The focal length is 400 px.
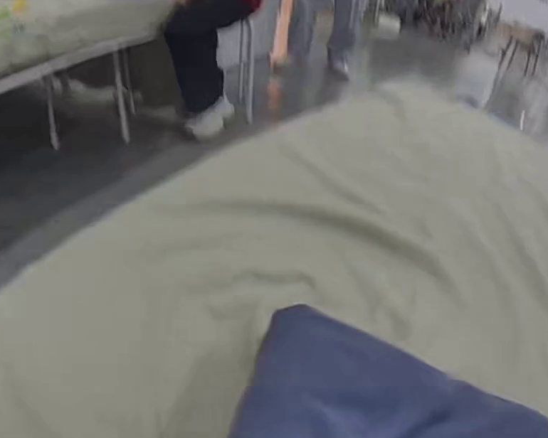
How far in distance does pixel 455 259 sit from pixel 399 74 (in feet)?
11.56

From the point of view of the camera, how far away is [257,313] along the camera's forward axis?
0.962 feet

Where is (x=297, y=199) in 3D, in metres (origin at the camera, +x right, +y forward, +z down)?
(0.024, 0.434, -0.021)

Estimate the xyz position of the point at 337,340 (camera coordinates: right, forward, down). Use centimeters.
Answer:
(3.6, 21.8, 6.7)

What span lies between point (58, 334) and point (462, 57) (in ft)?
21.21

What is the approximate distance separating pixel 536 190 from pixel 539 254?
23.7 cm

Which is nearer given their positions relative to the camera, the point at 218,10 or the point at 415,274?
the point at 415,274

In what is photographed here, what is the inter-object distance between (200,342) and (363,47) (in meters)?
4.53

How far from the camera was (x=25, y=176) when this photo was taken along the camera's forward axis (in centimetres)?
134.2

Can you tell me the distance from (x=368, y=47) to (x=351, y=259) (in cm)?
450.9

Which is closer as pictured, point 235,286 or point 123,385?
point 123,385

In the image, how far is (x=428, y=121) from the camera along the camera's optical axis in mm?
778

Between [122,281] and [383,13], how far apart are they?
6.80 m

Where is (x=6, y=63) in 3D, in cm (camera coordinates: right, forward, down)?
(-62.5, 83.0, -43.0)

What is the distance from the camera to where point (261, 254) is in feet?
1.15

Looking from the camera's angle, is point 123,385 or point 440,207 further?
point 440,207

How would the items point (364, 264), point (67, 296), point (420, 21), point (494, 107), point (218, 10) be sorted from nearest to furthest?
point (67, 296), point (364, 264), point (218, 10), point (494, 107), point (420, 21)

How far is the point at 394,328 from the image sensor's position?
0.992 ft

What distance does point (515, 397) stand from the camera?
26.3 centimetres

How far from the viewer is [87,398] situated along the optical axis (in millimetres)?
217

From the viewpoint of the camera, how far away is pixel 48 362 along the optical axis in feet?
0.77

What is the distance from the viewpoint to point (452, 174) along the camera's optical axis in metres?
0.58

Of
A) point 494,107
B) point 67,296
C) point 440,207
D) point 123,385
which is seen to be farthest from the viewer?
point 494,107
